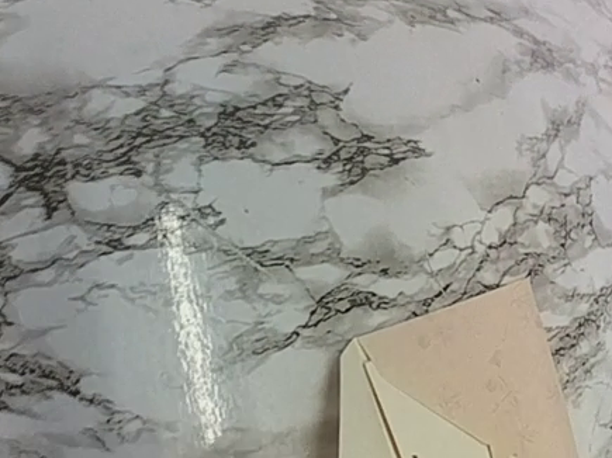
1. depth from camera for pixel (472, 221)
Approx. 10 inches.
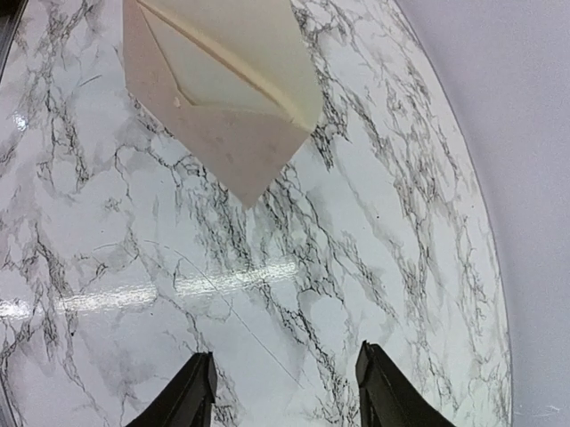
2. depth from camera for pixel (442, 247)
Approx. 15 inches.
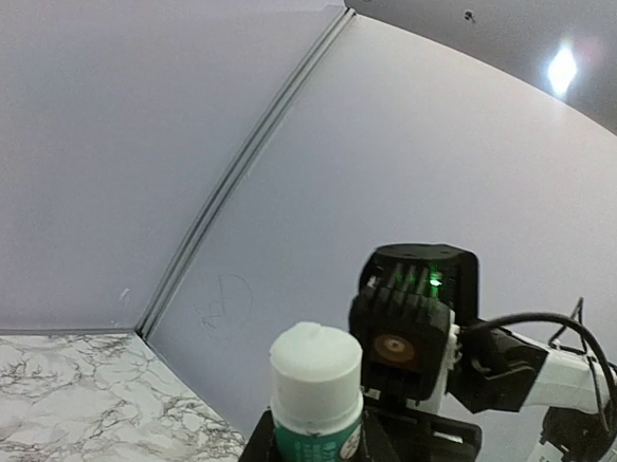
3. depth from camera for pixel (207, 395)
Approx. 28 inches.
